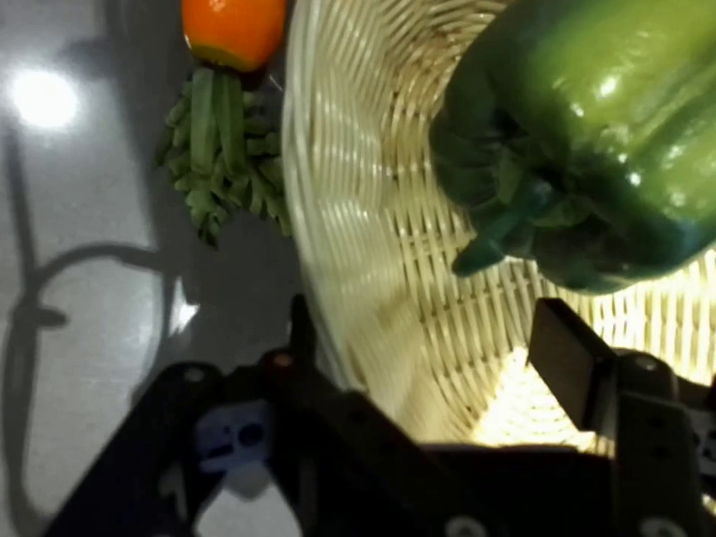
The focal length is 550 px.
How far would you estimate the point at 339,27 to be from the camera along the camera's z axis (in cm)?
15.5

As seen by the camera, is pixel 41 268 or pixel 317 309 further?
pixel 41 268

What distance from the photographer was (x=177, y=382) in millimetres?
108

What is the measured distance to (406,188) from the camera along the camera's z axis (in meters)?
0.210

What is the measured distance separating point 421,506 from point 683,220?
90 mm

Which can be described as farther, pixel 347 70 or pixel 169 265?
pixel 169 265

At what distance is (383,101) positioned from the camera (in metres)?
0.202

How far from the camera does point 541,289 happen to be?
22.6cm

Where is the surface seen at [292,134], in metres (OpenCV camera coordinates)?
(-0.017, -0.034, 0.140)

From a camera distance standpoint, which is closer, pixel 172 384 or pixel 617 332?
pixel 172 384

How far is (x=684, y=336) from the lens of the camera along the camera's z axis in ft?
0.706

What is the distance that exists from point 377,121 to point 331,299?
3.27 inches

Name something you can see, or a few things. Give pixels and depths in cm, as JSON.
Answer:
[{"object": "pepper", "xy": [614, 142], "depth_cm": 12.0}]

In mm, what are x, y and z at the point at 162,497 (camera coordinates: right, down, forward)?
(-30, 35, 81)

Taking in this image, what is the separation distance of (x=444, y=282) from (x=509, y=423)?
0.208 ft

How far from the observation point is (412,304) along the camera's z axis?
210 mm

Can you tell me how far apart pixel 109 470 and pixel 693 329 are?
210 mm

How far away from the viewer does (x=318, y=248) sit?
0.475 feet
